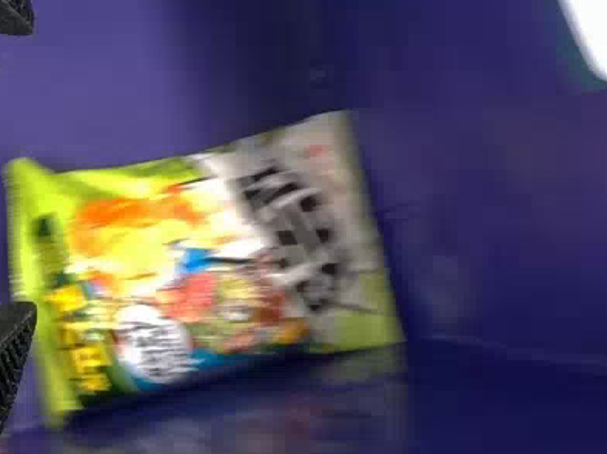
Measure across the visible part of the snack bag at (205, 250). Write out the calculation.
True size ≈ 22.7 cm
Opposite edges: (17, 296), (368, 211)
Size in the image = √((368 − 17)² + (296 − 211)²) = 361 px
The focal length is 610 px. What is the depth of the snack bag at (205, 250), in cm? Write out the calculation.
Depth = focal length × true size / size in the image = 610 × 22.7 / 361 = 38.4 cm
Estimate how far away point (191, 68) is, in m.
0.45
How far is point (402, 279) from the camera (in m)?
0.39
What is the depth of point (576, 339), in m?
0.27
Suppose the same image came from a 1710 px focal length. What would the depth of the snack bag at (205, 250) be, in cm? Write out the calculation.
Depth = focal length × true size / size in the image = 1710 × 22.7 / 361 = 107.5 cm
